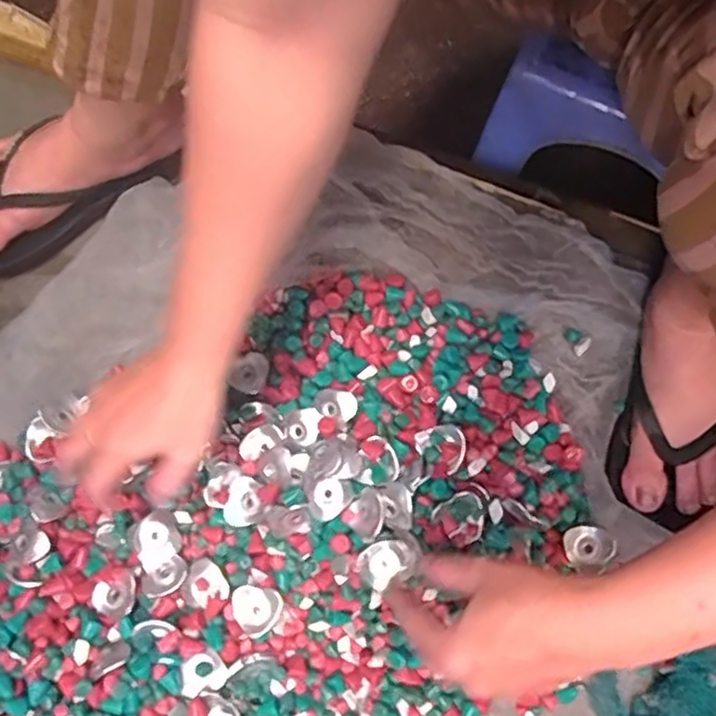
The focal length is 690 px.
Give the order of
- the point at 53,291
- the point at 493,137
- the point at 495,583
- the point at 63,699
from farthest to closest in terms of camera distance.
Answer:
the point at 493,137 → the point at 53,291 → the point at 63,699 → the point at 495,583

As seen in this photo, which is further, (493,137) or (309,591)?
(493,137)

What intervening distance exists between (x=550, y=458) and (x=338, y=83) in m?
0.325

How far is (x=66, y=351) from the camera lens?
0.544 m

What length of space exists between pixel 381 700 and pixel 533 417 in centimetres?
23.9

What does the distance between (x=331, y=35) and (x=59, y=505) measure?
0.417m

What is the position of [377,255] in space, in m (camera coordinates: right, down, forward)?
(0.016, -0.081, 0.547)

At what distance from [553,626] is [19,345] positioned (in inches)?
17.04

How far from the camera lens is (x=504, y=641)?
1.183 ft

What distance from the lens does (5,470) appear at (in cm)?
54.9

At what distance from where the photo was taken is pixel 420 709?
50.4 cm

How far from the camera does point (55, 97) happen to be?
664 mm

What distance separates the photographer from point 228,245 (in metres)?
0.369

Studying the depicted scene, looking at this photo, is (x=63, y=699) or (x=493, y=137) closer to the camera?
(x=63, y=699)

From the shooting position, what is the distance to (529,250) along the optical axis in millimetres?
575

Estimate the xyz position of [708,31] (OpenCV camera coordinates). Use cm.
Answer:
(13.1, -12.2, 25.8)

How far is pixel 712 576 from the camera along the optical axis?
1.050 ft

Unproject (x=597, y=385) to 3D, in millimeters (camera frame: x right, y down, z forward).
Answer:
(188, 22, 543)

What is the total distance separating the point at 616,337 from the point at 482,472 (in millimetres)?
162

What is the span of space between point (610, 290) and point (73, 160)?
0.443m

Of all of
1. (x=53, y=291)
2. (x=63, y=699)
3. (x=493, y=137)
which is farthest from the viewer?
(x=493, y=137)

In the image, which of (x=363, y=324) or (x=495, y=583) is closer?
(x=495, y=583)

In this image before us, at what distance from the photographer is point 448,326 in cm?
55.9
